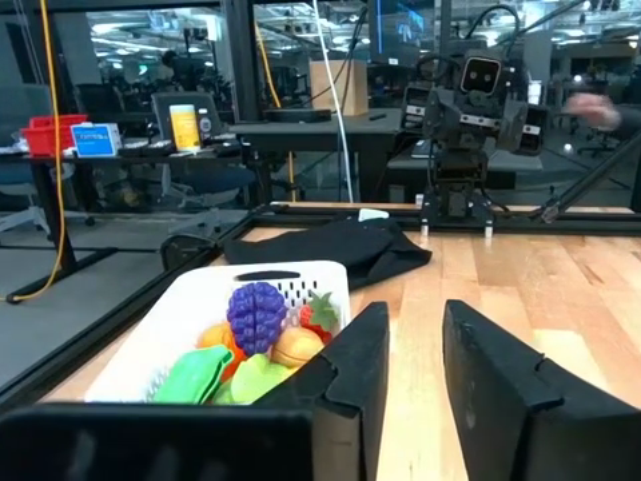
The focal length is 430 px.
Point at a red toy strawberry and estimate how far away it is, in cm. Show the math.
Location: (318, 318)
Opposite edges: (301, 309), (336, 320)
Span in the image = sqrt((336 - 301)^2 + (320 - 309)^2) = 37 px
Physical span: about 3.5 cm
Depth = focal length * physical span / span in the image = 430 * 3.5 / 37 = 40.7 cm
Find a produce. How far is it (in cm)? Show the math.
Location: (257, 313)
Opposite edges: (249, 283), (266, 352)
Span in the image = sqrt((266 - 249)^2 + (352 - 283)^2) = 71 px
Physical span: about 6.3 cm
Depth = focal length * physical span / span in the image = 430 * 6.3 / 71 = 38.2 cm
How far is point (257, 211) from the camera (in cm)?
83.3
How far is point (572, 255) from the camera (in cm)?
64.1
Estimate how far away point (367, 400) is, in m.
0.061
